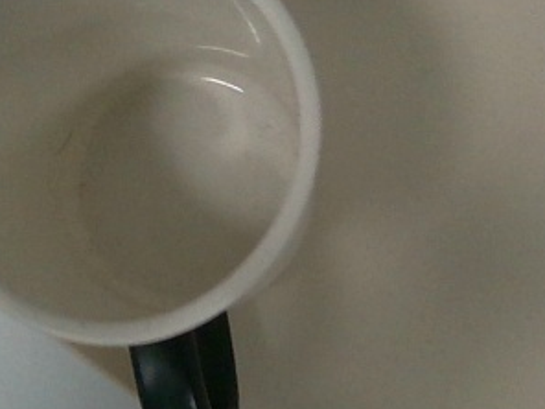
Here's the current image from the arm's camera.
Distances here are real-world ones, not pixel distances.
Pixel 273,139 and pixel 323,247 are 4 centimeters apart.
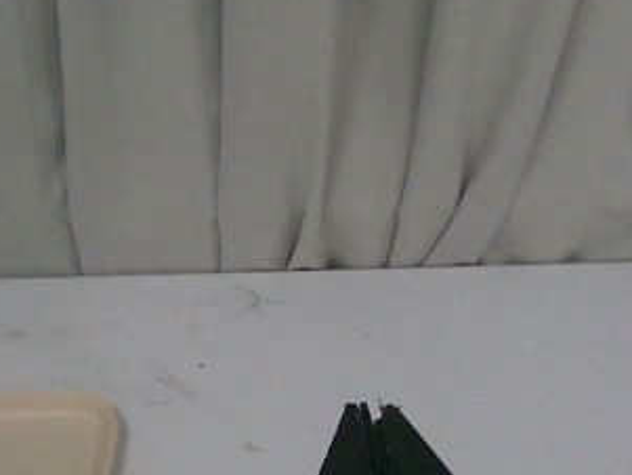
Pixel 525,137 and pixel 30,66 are 31 centimeters apart.
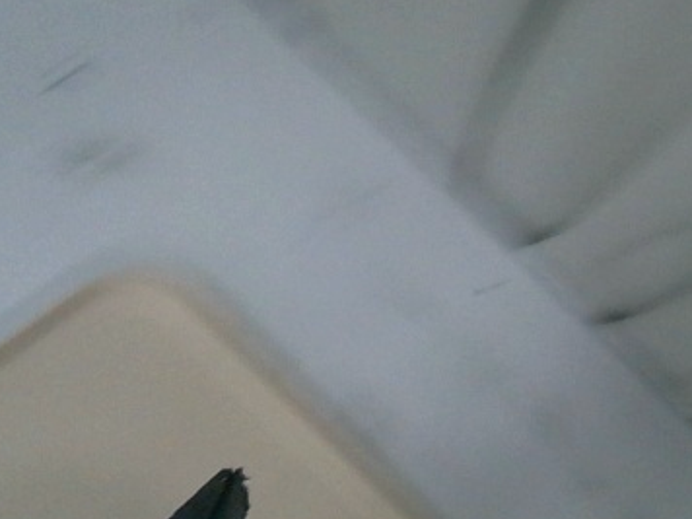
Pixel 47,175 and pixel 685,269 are 28 centimeters apart.
